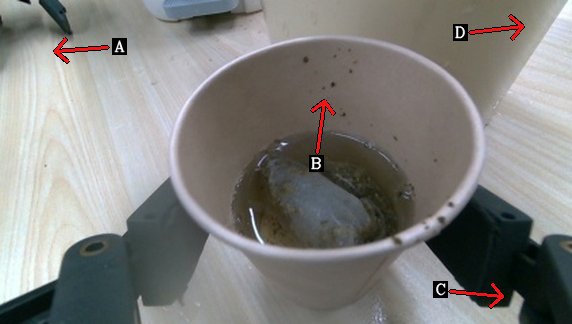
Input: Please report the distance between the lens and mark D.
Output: 10.6 centimetres
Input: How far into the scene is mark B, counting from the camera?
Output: 9.7 centimetres
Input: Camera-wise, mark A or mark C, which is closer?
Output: mark C
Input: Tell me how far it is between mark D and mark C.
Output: 9.6 centimetres
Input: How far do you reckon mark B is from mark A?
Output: 33.0 centimetres
